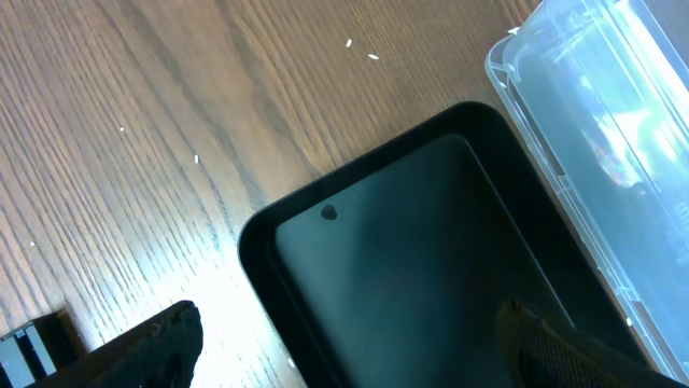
Compute the lateral displacement of the black tray seen at x=409, y=271 from the center of the fingertips.
Options: left 1.8 inches | right 1.8 inches
-> right 1.8 inches
how far forward must the claw go to be level with the black tray seen at x=409, y=271
Options: 5.2 inches | 2.4 inches
-> 5.2 inches
